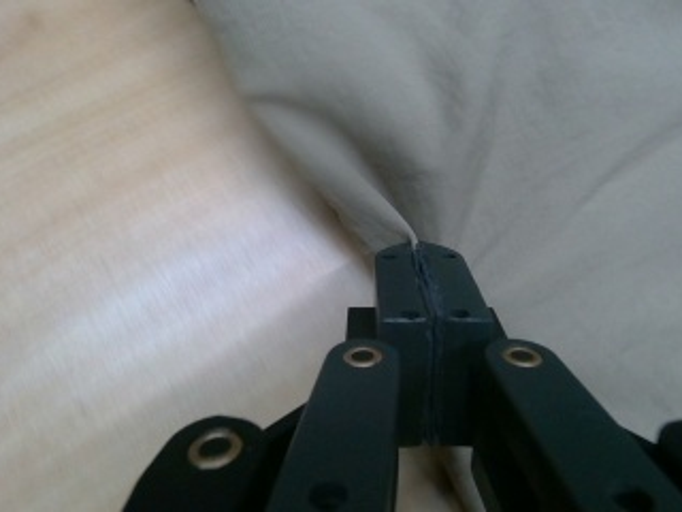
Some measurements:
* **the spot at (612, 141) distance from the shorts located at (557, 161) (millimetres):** 17
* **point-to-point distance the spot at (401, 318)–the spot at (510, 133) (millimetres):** 61
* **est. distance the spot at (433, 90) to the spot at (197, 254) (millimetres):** 70
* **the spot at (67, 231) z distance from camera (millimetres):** 121
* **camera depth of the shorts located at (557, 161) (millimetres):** 108
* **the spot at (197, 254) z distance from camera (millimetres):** 119
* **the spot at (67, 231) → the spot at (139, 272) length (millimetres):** 22
